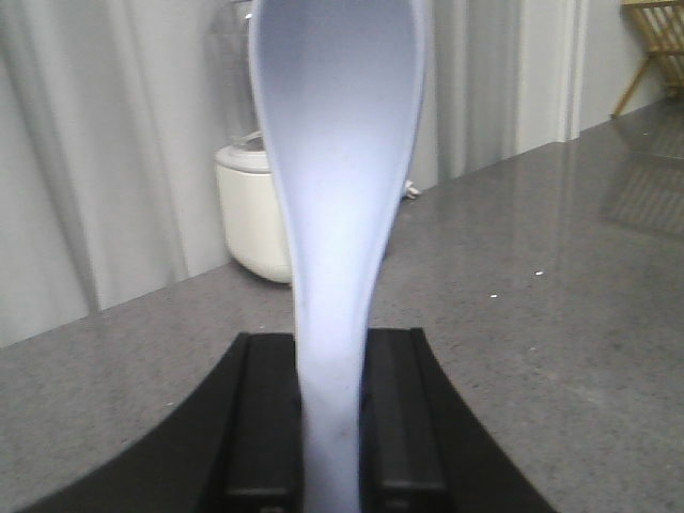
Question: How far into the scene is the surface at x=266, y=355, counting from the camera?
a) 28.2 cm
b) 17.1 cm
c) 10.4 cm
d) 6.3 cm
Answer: c

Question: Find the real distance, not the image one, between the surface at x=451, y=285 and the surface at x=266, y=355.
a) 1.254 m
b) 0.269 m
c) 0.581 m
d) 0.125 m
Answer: c

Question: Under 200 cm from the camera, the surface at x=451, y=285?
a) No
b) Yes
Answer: b

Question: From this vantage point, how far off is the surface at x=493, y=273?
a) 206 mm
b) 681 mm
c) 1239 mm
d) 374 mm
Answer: b

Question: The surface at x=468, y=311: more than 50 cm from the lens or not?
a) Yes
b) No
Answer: a

